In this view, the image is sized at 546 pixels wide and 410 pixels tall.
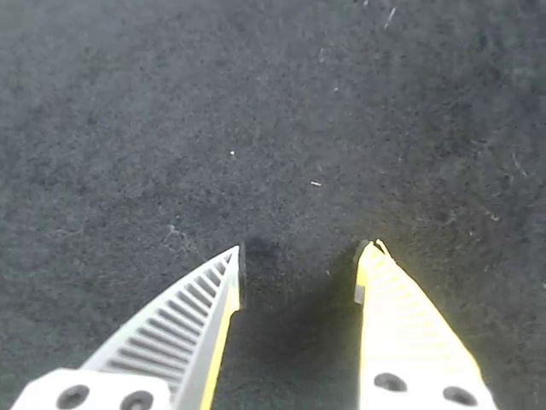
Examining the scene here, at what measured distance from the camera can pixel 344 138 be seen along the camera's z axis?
11.7 centimetres

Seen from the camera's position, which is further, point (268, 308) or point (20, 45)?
point (268, 308)

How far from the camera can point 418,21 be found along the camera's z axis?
4.25 inches

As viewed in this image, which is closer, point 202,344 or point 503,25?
point 202,344

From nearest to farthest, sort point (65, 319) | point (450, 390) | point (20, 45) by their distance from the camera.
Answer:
point (450, 390) < point (20, 45) < point (65, 319)

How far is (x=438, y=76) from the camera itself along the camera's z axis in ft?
0.370

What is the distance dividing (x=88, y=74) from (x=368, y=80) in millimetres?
79

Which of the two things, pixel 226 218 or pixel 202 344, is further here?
pixel 226 218

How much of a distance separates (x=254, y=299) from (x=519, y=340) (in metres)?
0.098

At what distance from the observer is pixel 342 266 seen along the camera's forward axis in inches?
5.10

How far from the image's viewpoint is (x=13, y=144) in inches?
4.50

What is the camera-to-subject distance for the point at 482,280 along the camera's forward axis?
0.437ft

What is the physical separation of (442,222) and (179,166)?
0.085m

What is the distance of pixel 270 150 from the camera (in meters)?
0.117

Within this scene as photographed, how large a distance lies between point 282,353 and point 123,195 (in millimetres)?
78

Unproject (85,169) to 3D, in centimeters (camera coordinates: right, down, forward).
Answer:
(-5.4, -0.9, 11.7)

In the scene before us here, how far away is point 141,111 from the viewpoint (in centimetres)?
11.3

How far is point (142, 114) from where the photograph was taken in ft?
0.370

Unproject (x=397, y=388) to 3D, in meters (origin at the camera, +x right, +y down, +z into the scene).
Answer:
(0.025, 0.035, 0.072)

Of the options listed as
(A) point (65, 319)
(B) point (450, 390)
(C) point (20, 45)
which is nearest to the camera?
(B) point (450, 390)

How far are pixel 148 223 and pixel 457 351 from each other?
91 millimetres

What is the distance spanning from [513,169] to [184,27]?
0.108 meters

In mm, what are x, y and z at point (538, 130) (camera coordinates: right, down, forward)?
(84, -21, 119)
